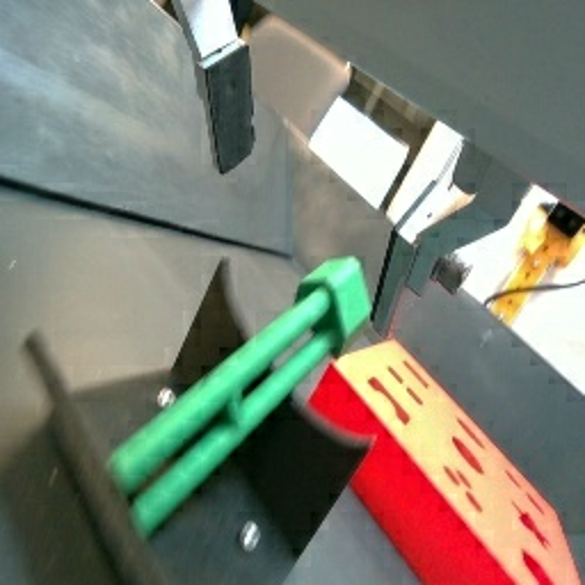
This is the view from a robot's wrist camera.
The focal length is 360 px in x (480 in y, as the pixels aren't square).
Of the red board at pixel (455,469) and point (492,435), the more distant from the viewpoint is point (492,435).
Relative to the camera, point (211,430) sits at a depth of 17.1cm.
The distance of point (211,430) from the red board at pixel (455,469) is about 22.9cm.
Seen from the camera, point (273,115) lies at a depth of 65.7cm.
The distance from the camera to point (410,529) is 26.2cm.
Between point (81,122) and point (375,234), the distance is 45.6cm.
